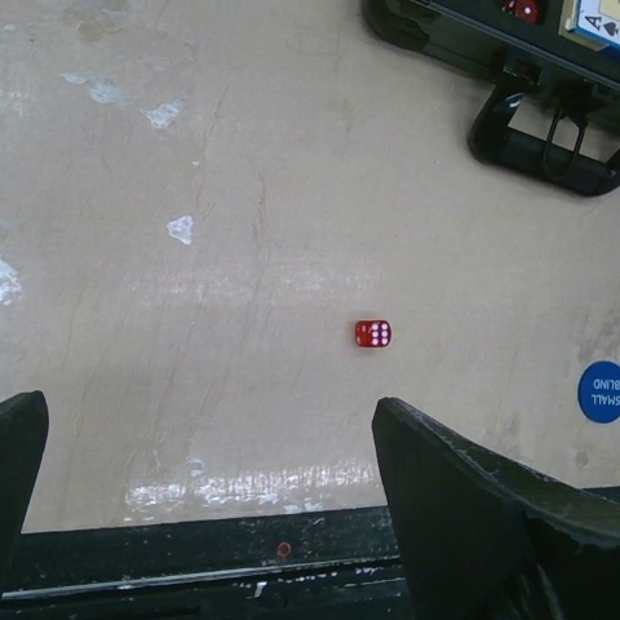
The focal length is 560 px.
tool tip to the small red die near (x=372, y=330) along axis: 0.152 m
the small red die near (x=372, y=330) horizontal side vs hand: right
